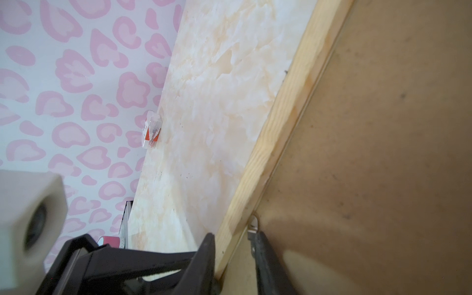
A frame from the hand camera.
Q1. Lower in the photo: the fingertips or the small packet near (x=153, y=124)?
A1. the fingertips

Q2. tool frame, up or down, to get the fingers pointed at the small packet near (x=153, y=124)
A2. down

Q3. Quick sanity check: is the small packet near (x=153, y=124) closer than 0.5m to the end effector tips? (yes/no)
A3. yes

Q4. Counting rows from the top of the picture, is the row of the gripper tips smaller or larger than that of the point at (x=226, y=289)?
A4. smaller

